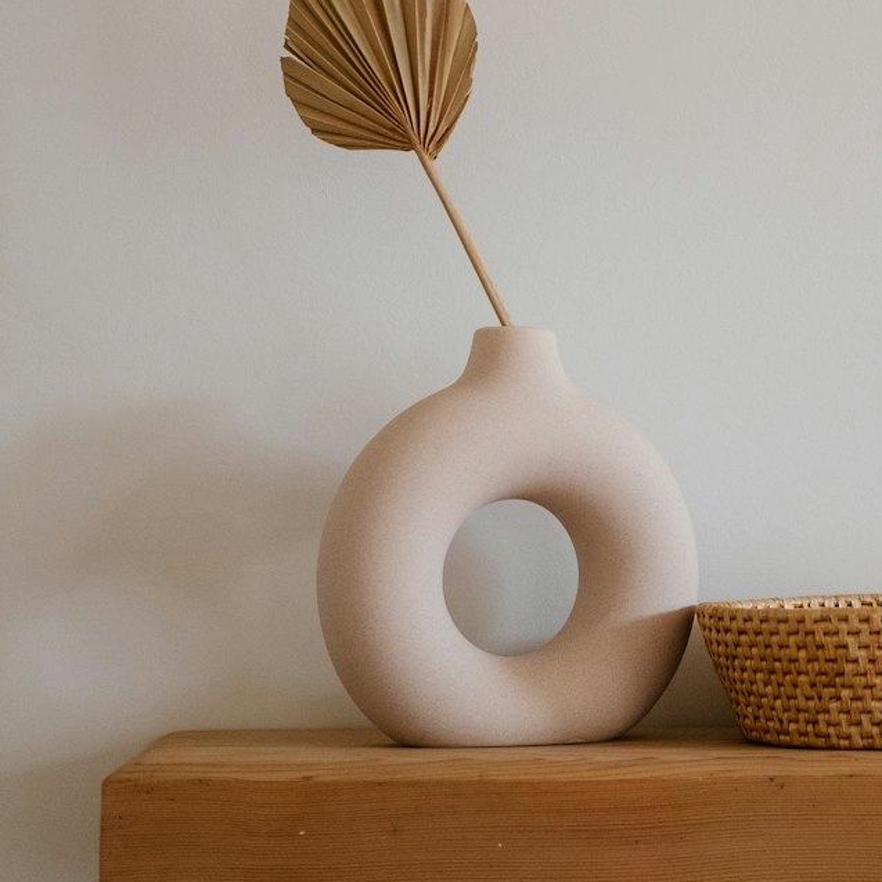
Query: Quick check: the beige ceramic vase @ (427, 514) wider than 0.9 feet? Return a boolean.
Result: false
Query: Estimate how far from the lens the dried palm leaf @ (378, 49) is. Give it in feet. A rough figure will do.
Result: 4 feet
